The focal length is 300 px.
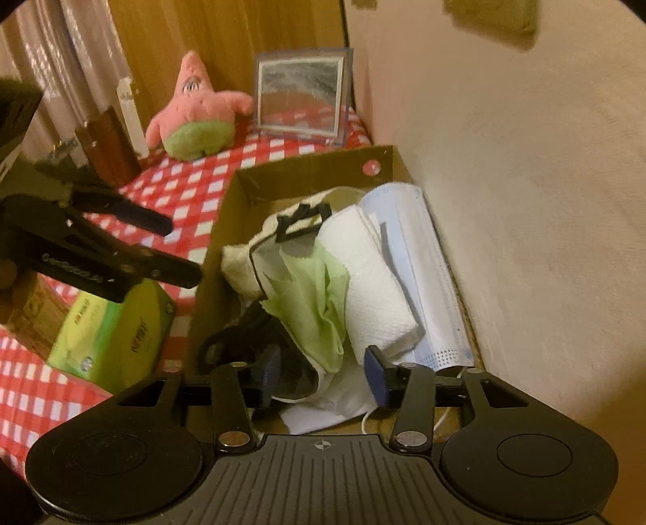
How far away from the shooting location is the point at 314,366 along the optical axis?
0.662 feet

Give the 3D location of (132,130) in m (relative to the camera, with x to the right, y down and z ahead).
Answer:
(-0.834, -0.655, 1.017)

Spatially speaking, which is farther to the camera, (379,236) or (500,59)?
(379,236)

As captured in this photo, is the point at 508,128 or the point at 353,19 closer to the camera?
the point at 508,128

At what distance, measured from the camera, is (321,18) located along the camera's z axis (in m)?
0.452

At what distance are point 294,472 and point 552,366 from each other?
120 mm

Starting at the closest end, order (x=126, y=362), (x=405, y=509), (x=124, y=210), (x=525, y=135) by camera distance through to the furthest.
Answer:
(x=405, y=509) < (x=525, y=135) < (x=124, y=210) < (x=126, y=362)

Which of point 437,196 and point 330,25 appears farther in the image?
point 330,25

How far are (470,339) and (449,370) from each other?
1.22 inches

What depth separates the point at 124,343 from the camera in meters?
0.233

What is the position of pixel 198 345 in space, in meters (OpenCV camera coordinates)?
(-0.100, 0.054, 0.225)

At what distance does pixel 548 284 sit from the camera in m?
0.104

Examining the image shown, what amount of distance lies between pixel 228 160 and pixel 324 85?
0.224 m

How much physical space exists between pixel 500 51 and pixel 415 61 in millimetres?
135

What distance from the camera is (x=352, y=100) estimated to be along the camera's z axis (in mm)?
573

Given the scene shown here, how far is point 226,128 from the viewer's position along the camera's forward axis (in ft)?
1.708

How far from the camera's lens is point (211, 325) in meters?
0.251

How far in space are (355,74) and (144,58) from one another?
0.479 m

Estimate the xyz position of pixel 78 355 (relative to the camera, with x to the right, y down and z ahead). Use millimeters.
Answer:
(-221, 69, 202)

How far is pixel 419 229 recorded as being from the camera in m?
0.236

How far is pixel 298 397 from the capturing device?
0.656 ft

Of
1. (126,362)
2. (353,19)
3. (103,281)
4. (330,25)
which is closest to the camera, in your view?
(103,281)

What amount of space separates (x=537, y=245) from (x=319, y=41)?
633 mm
